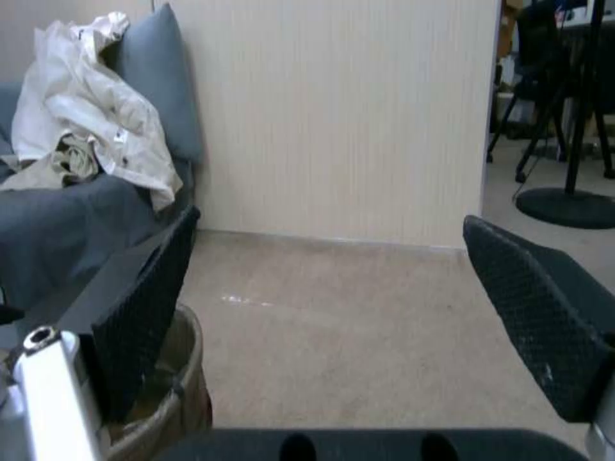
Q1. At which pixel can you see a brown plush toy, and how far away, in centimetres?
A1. The camera can't see the brown plush toy from here.

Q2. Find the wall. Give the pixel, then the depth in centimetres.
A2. (x=333, y=116), 119cm

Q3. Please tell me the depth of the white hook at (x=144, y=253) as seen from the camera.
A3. I can't spot any white hook.

